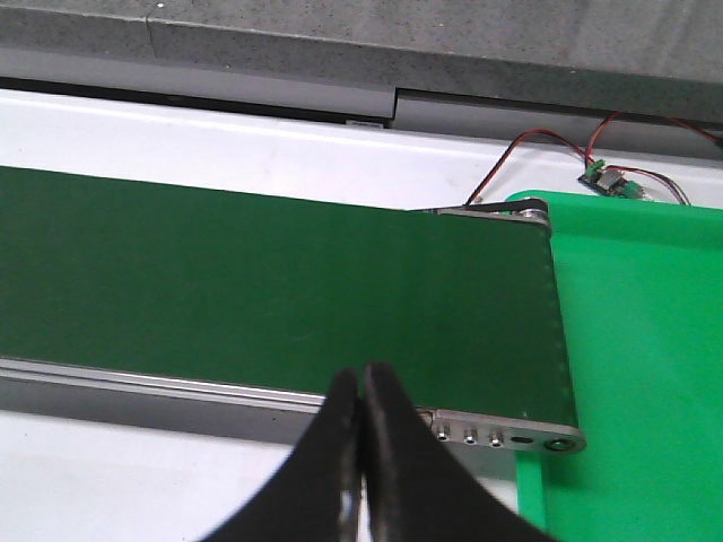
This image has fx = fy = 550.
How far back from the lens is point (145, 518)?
31.3 cm
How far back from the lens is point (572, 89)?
47.9 cm
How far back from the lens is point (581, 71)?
46.5 cm
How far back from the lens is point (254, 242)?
36.4 cm
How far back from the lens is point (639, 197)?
49.1 cm
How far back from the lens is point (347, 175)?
50.9 cm
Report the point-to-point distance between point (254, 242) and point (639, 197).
34.2 cm
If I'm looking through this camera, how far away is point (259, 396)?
29.8 cm
